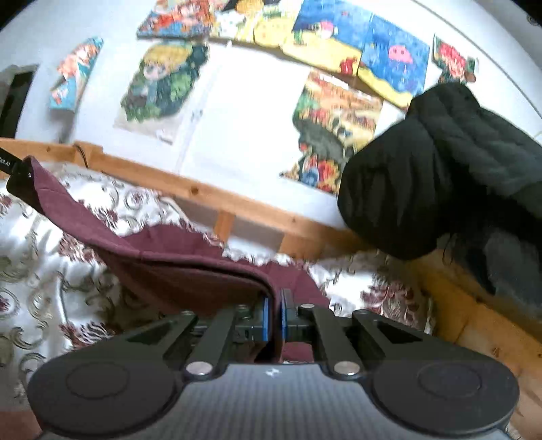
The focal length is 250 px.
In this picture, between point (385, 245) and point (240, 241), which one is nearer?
point (385, 245)

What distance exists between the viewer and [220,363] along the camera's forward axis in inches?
2.30

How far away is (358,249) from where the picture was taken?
2.299 feet

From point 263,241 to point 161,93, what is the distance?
23.25 inches

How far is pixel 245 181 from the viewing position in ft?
2.40

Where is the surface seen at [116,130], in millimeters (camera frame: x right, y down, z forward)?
(-540, -361, 677)

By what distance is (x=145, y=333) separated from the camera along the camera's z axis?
0.236 feet

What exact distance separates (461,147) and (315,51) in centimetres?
55.8

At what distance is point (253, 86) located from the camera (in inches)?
26.40

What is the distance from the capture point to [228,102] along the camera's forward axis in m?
0.68

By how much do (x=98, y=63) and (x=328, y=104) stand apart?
895 millimetres

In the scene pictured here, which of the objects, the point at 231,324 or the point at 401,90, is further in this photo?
the point at 401,90

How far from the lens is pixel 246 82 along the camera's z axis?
2.189 feet

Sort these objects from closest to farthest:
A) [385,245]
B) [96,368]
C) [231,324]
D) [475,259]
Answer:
[96,368], [231,324], [475,259], [385,245]

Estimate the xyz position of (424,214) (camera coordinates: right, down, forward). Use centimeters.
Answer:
(26.9, -3.9, 38.8)

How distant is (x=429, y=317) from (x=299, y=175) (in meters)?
0.53

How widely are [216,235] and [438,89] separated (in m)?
0.74

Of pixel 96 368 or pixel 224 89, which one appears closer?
pixel 96 368

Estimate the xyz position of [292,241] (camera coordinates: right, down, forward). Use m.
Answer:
(0.050, 0.014, 0.694)

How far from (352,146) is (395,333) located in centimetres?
73.5

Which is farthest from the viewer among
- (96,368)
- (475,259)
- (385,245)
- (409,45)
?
(409,45)

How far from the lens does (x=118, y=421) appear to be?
1.23 inches

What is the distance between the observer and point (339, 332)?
7.5cm
